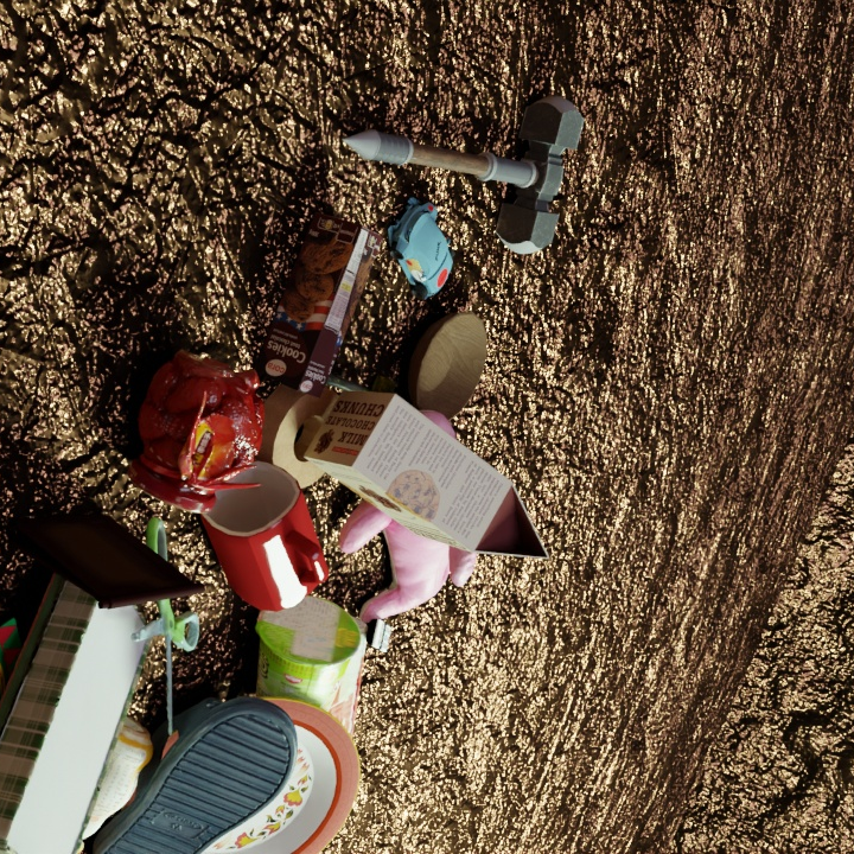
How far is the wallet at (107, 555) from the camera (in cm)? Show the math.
Opposite edges: (12, 524), (203, 589)
Physical size: about 14.1 cm
Size in the image = sqrt((203 - 12)^2 + (589 - 524)^2) = 202 px
Focal length: about 1090 px
Distance = focal length * physical size / size in the image = 1090 * 14.1 / 202 = 76.1 cm
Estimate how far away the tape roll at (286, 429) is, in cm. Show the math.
Opposite edges: (313, 395), (301, 487)
Physical size: about 8.2 cm
Size in the image = sqrt((313 - 301)^2 + (487 - 395)^2) = 93 px
Distance = focal length * physical size / size in the image = 1090 * 8.2 / 93 = 96.1 cm
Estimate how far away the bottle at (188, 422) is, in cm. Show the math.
Opposite edges: (196, 354), (196, 512)
Physical size: about 11.6 cm
Size in the image = 512 - 354 = 158 px
Distance = focal length * physical size / size in the image = 1090 * 11.6 / 158 = 80.0 cm
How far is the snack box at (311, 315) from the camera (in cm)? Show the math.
Opposite edges: (352, 221), (287, 386)
Physical size: about 14.5 cm
Size in the image = sqrt((352 - 287)^2 + (386 - 221)^2) = 177 px
Distance = focal length * physical size / size in the image = 1090 * 14.5 / 177 = 89.3 cm
